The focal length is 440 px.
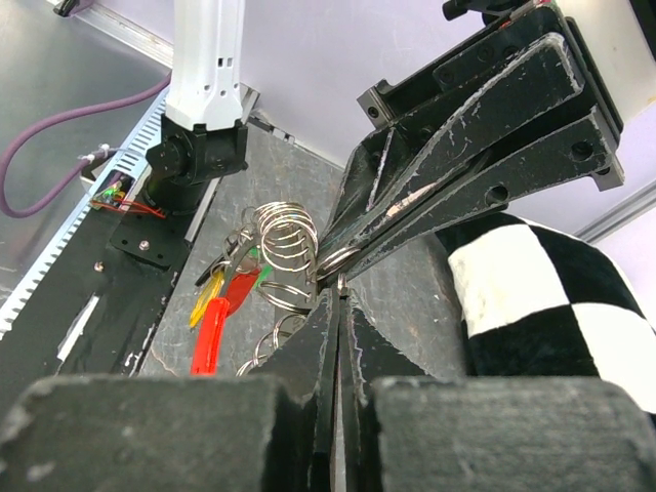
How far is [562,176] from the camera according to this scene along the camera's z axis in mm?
159

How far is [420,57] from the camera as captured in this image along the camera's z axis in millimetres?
699

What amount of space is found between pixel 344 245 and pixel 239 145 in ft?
1.151

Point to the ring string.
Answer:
(288, 239)

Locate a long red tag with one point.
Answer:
(210, 329)

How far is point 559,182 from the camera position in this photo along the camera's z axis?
161mm

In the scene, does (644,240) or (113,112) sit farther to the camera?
(644,240)

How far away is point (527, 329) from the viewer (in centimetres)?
58.5

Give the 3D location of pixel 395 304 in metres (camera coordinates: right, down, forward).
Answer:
(0.101, 0.088, 0.661)

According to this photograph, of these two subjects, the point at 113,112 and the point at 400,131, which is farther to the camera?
the point at 113,112

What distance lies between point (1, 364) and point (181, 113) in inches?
10.67

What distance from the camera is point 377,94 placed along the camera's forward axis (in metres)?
0.211

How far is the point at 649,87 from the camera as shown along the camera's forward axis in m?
0.156

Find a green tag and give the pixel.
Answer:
(263, 275)

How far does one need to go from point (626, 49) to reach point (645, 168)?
80.1 centimetres

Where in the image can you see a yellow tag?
[204,298]

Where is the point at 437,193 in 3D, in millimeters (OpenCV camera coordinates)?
(42, -20, 168)

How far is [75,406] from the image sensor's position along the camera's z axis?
0.033 m

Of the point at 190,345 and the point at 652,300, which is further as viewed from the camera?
the point at 652,300

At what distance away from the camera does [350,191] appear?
0.198 m

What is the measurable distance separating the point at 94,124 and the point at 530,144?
1.858 feet
